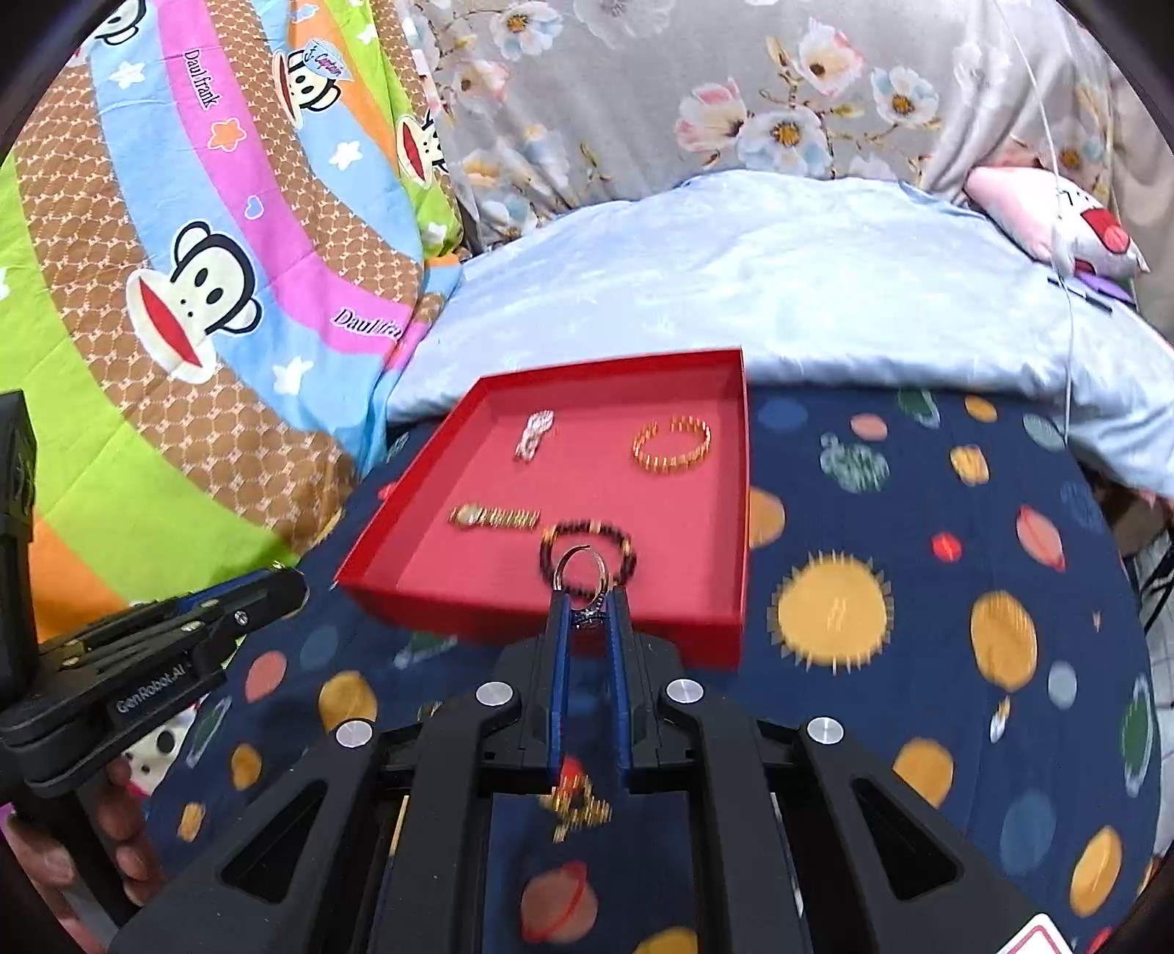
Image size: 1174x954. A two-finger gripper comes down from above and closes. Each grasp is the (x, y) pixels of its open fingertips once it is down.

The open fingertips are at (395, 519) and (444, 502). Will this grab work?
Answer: Yes

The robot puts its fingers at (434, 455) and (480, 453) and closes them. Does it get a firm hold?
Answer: Yes

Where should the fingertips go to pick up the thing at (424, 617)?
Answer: [[442, 663], [465, 590]]

